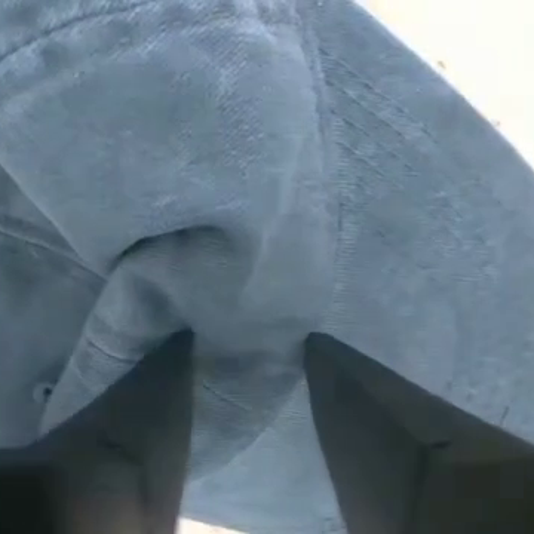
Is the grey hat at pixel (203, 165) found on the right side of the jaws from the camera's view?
No
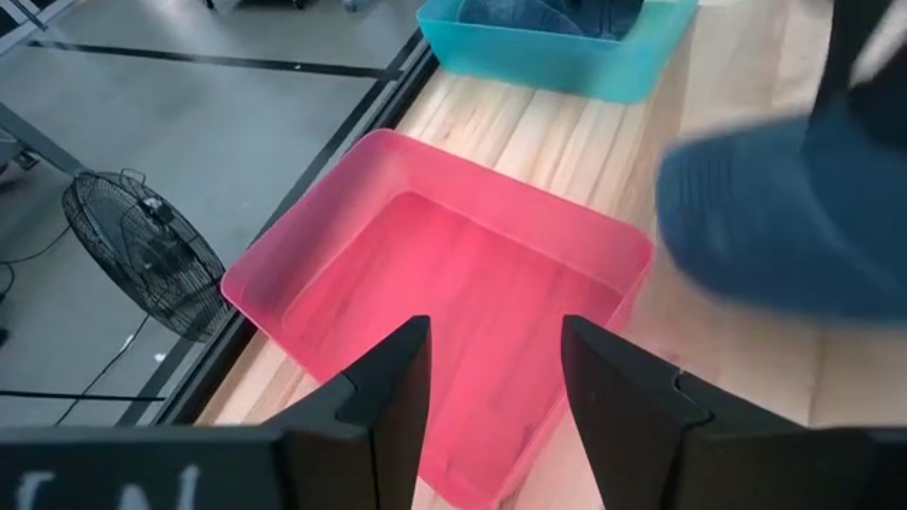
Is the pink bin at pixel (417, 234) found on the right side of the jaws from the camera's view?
No
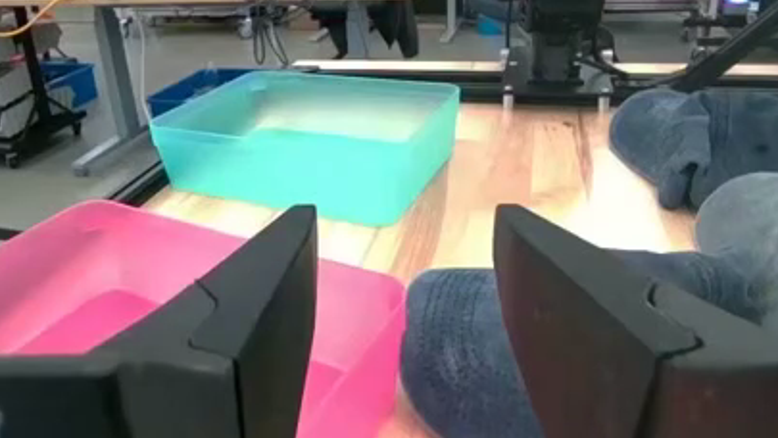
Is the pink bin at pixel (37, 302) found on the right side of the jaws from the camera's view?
No
